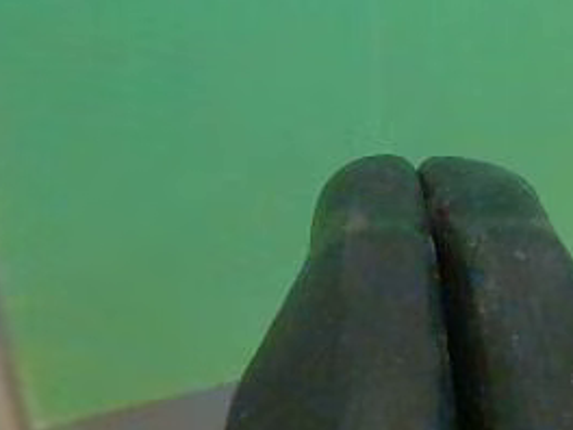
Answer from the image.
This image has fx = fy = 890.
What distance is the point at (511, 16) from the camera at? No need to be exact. By my estimate, the point at (511, 16) is 39 cm from the camera.
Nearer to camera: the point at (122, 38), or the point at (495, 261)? In the depth comparison of the point at (122, 38) and the point at (495, 261), the closer one is the point at (495, 261).
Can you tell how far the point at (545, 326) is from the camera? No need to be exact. From the lens, the point at (545, 326) is about 6 cm away.
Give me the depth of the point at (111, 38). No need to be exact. Relative to the camera, the point at (111, 38) sits at a depth of 35 cm.
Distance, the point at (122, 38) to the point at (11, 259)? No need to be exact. Between the point at (122, 38) and the point at (11, 259), the distance is 11 cm.
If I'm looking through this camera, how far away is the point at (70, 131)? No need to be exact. The point at (70, 131) is at a depth of 37 cm.
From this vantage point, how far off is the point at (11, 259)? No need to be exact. The distance between the lens and the point at (11, 259) is 39 cm.
